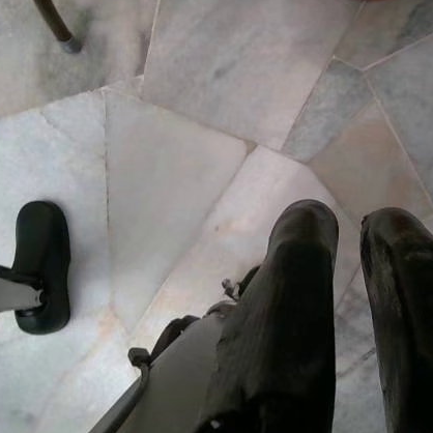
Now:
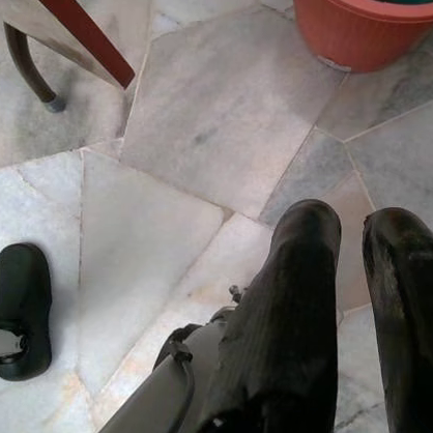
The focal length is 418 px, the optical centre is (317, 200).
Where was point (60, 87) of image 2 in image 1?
[77, 28]
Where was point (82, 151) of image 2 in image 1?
[102, 91]
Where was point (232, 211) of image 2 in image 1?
[255, 144]
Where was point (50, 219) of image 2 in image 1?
[75, 159]
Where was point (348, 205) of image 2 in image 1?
[370, 133]
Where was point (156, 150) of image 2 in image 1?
[177, 86]
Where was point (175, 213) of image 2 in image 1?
[199, 148]
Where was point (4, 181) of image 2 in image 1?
[28, 124]
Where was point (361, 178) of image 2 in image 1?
[381, 106]
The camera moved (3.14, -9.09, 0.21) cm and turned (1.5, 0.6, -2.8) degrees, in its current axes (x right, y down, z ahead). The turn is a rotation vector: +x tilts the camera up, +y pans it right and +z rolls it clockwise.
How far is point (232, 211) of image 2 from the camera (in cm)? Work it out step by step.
Same point in image 1: (255, 144)
Lens distortion: small
Without the rotation = (255, 144) rotated by (-1.5, -0.6, 2.8) degrees = (253, 152)
Shift in y = 152 - 211 = -59 px
Pixels from centre = 152 - 200 = -48 px
Depth = (focal length * move down - pixels from centre * move ahead) / shift = (418 * (-9.09) - (-48) * 0.21) / (-59) = (-3799.62 - (-10.08)) / (-59) = -3789.54 / (-59) = 64.2 cm
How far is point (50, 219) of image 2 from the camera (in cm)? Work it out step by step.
Same point in image 1: (75, 159)
Lens distortion: small
Without the rotation = (75, 159) rotated by (-1.5, -0.6, 2.8) degrees = (72, 158)
Shift in y = 158 - 219 = -61 px
Pixels from centre = 158 - 200 = -42 px
Depth = (focal length * move down - pixels from centre * move ahead) / shift = (418 * (-9.09) - (-42) * 0.21) / (-61) = (-3799.62 - (-8.82)) / (-61) = -3790.8 / (-61) = 62.1 cm
